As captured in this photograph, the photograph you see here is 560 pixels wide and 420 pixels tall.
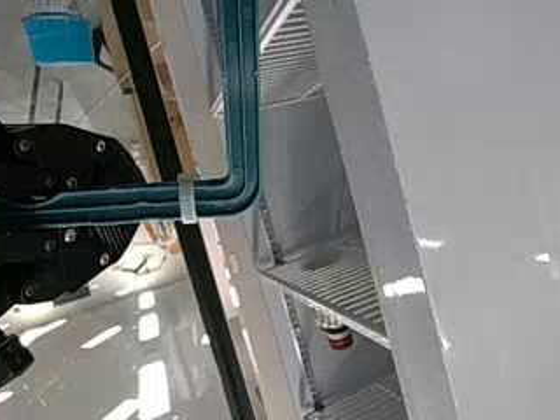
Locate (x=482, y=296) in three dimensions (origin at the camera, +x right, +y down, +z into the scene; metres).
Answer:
(0.105, 0.045, 0.201)

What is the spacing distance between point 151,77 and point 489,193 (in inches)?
24.84

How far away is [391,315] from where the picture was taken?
221mm

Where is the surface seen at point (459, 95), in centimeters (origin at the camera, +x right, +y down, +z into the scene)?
(9.1, -5.9, 19.5)

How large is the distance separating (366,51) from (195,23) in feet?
2.269

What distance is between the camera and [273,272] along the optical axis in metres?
0.667

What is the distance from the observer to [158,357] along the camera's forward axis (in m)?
0.751

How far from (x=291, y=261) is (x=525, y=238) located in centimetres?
51.6

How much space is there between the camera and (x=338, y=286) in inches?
19.66

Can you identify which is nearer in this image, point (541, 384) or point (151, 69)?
point (541, 384)

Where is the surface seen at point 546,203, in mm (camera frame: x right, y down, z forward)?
(147, -3, 213)

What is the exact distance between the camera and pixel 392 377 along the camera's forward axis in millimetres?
811

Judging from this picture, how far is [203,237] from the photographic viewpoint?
71.8 centimetres

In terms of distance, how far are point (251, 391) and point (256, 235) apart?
30.2 centimetres

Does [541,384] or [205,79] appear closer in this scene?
[541,384]

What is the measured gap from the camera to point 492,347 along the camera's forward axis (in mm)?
204

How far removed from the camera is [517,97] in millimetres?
206

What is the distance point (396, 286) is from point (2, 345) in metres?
0.495

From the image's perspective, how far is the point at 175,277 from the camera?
2.450ft

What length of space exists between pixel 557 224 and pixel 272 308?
573mm
